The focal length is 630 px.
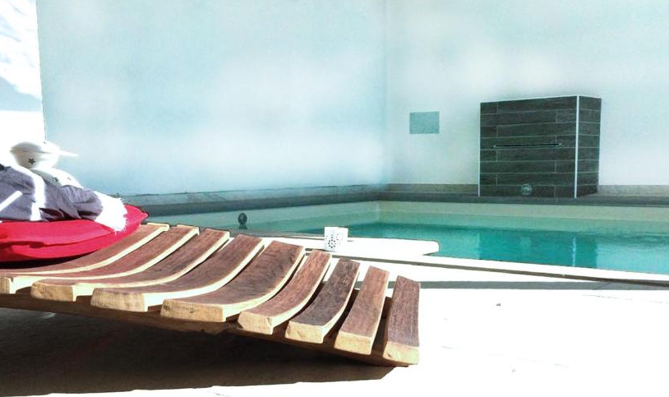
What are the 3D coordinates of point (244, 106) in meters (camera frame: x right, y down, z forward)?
(-1.32, -1.35, 9.21)

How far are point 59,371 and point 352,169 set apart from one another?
884 cm

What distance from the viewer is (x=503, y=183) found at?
8.80 metres

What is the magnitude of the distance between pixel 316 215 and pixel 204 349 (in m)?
6.41

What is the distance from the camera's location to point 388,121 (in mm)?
11150

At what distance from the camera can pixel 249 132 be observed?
9.25 metres

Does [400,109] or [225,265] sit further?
[400,109]

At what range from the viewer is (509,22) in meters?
9.66

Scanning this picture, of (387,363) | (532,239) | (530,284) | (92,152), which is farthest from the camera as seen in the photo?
(92,152)

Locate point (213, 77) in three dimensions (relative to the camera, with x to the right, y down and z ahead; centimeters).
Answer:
(-170, -170, 883)

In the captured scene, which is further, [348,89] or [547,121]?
[348,89]

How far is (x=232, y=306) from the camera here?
64.6 inches

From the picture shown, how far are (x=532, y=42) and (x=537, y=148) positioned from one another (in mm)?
1996

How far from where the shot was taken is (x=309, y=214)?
8.41 meters

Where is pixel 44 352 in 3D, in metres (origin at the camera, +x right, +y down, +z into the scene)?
(-0.94, 0.50, 2.07)

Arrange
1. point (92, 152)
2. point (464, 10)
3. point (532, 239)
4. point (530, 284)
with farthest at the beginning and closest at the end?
point (464, 10) > point (92, 152) > point (532, 239) > point (530, 284)

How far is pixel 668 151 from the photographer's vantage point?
8262mm

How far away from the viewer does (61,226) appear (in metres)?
2.01

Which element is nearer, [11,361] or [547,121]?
[11,361]

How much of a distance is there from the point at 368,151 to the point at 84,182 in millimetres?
4882

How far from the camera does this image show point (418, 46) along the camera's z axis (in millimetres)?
10708

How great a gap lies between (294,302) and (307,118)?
8205mm

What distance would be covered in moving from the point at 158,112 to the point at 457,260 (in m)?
5.77
